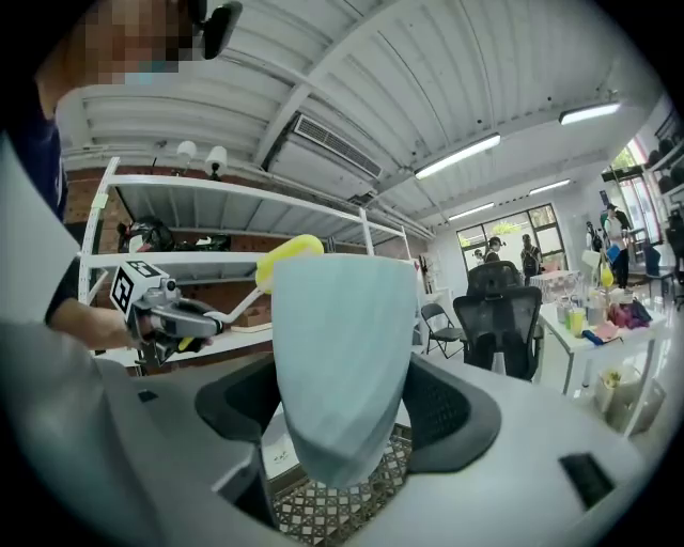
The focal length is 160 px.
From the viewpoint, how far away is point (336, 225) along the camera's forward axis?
1655 millimetres

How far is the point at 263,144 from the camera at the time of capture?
48.74 inches

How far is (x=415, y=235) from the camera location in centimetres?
459.3

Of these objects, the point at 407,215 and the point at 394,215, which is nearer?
the point at 394,215

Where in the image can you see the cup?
(342, 363)

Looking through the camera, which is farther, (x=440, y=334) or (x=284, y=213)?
(x=440, y=334)

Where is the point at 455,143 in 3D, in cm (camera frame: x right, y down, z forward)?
(155.5, -179.9, 158.8)

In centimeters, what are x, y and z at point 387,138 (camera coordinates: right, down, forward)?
(54.9, -167.8, 161.2)

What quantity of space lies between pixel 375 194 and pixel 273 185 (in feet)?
5.104

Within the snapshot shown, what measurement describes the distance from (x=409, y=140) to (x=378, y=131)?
1.536 feet

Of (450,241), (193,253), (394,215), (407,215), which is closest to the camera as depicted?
(193,253)

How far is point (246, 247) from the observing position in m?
1.353

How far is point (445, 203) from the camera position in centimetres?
338.8

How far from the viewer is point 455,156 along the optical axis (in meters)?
1.459

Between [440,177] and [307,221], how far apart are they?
2.718 metres

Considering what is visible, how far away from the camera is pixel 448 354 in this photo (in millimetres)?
1898

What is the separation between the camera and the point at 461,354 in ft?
5.829

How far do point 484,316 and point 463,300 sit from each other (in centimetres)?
16.2
